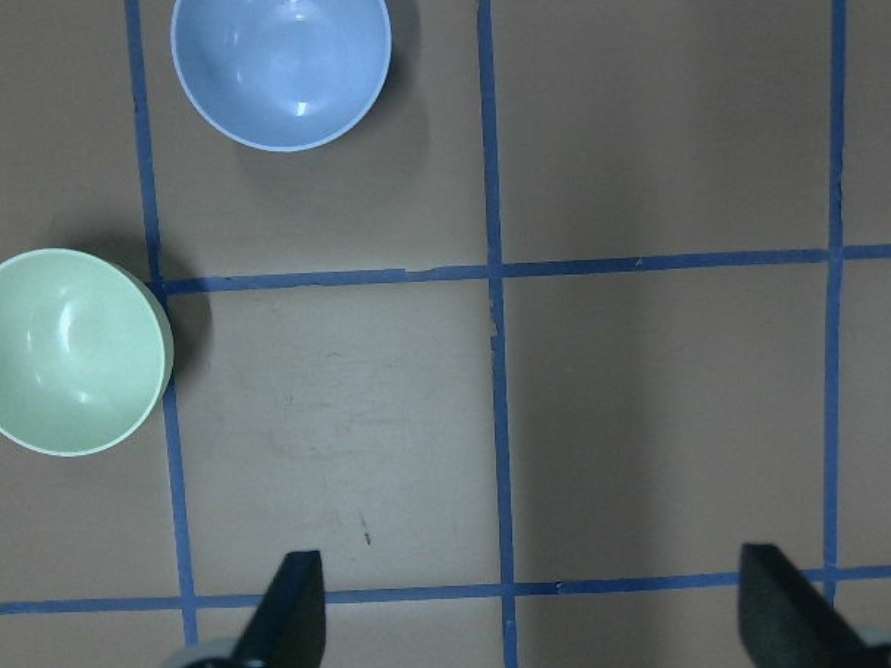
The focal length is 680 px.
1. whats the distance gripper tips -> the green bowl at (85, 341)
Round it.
0.44 m
